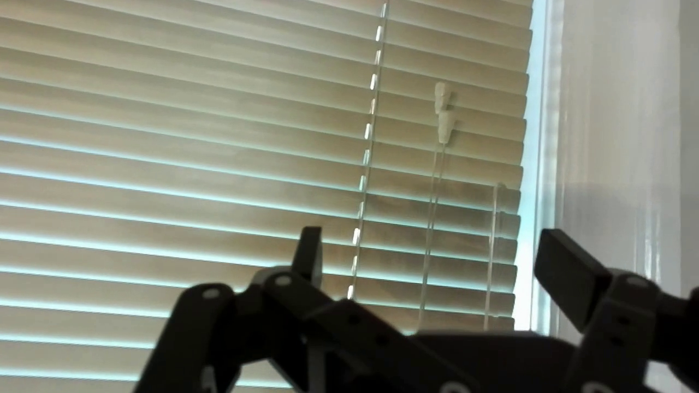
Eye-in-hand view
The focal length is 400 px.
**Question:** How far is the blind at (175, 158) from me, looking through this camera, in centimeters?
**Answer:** Approximately 26.0 centimeters.

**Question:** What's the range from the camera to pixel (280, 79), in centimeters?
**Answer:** Maybe 28.0 centimeters.

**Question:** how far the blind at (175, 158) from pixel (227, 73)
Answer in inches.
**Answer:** The distance is about 2.6 inches.

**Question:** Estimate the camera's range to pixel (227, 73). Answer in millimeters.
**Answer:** I'd say 272 millimeters.

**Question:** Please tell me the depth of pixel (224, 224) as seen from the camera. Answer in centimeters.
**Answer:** Roughly 26.2 centimeters from the viewpoint.

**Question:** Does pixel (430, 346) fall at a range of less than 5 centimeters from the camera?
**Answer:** No

